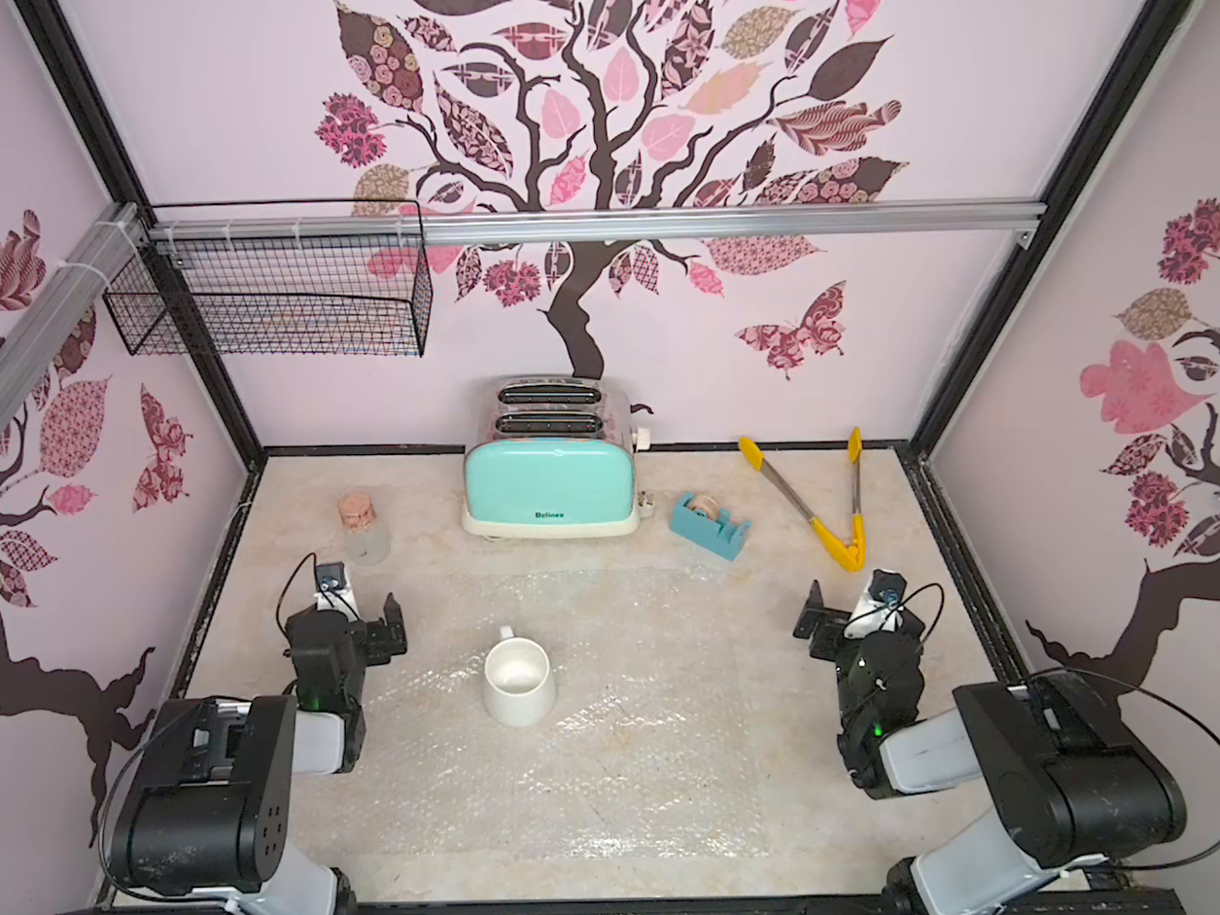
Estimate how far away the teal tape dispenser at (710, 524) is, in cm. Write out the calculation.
Actual size ≈ 11.8 cm
Opposite edges: (675, 506), (746, 542)
Size in pixels = √((746 − 675)² + (542 − 506)²) = 80 px
Focal length ≈ 700 px
Distance from the camera = focal length × actual size ÷ size in pixels = 700 × 11.8 ÷ 80 = 103.2 cm
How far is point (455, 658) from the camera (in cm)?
96.8
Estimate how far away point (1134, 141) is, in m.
0.83
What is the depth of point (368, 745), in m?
0.90
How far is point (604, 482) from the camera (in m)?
1.03
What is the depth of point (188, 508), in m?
1.07
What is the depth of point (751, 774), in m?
0.87
